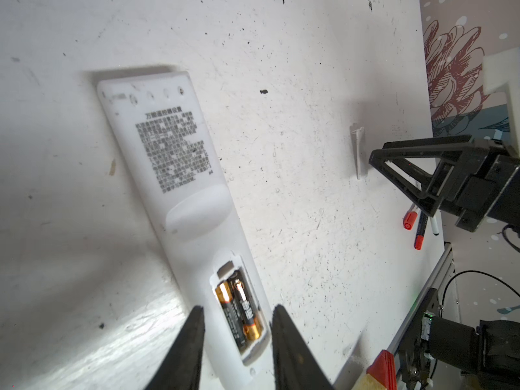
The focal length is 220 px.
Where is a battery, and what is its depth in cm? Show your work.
Position in the image: (224, 294)
Opposite edges: (220, 283), (244, 346)
Size in the image = sqrt((244 - 220)**2 + (346 - 283)**2) = 67 px
Real size ~ 4.2 cm
Depth = focal length * real size / size in the image = 220 * 4.2 / 67 = 13.8 cm
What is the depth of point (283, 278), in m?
0.19
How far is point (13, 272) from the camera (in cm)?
9.1
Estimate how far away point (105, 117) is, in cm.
11.4
